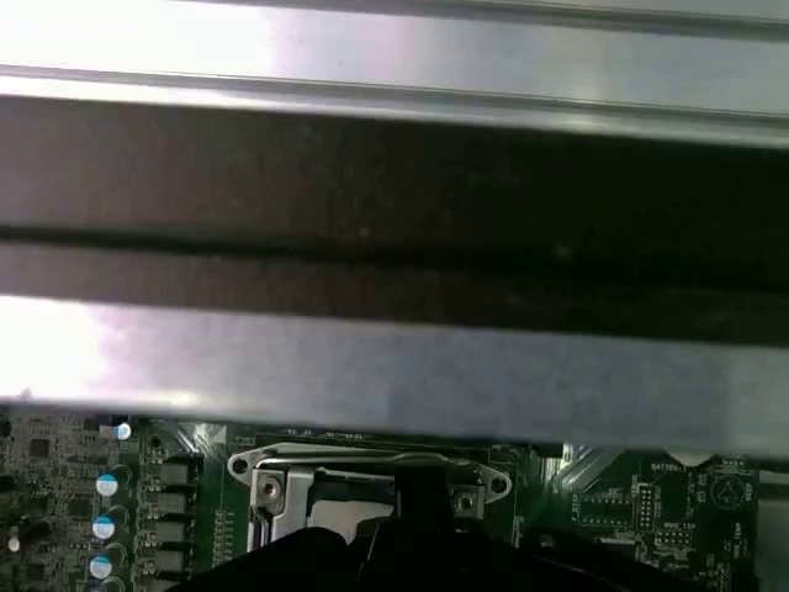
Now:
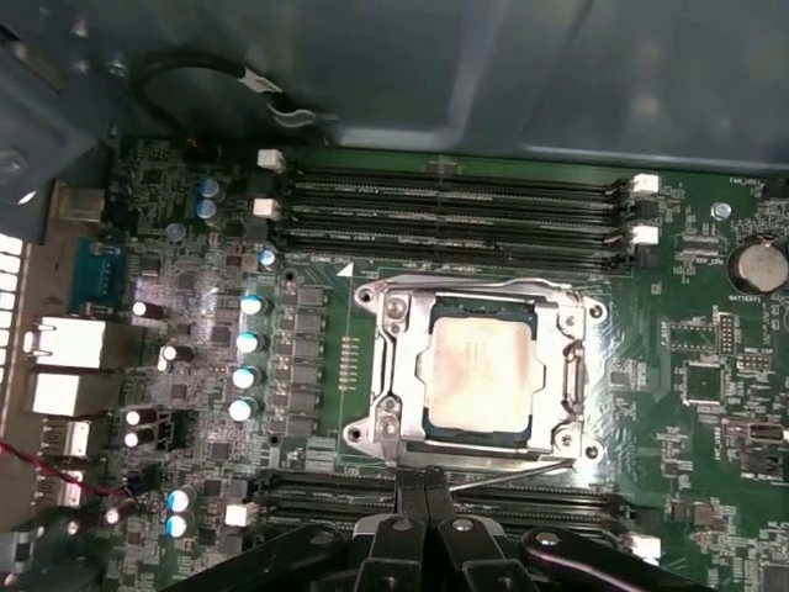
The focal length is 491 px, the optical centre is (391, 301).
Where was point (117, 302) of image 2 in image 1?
out of view
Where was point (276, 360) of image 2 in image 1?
[143, 537]
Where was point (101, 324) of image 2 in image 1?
out of view
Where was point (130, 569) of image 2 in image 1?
out of view
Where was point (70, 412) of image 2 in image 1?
out of view
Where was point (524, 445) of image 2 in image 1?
out of view
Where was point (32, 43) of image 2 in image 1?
out of view
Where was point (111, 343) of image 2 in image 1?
out of view
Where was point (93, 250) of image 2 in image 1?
out of view
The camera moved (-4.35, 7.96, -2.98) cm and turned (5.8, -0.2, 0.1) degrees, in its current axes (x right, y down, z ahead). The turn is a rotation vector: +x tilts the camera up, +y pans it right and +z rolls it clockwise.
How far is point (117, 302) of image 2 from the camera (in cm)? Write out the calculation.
Match in image 1: out of view, so can't triangulate
Estimated depth ≈ 19.9 cm
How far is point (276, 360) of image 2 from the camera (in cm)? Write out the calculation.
Match in image 1: (143, 537)
Lens distortion: small
With the camera's turn undone = (143, 537) rotated by (-5.8, 0.2, -0.1) degrees = (132, 602)
Disparity in y = 602 - 360 = 242 px
Pixels from centre = 602 - 301 = 301 px
Depth = (focal length × move down - pixels from centre × move ahead) / disparity = (491 × 7.96 - 301 × (-2.98)) / 242 = (3908.36 - (-896.98)) / 242 = 4805.34 / 242 = 19.9 cm
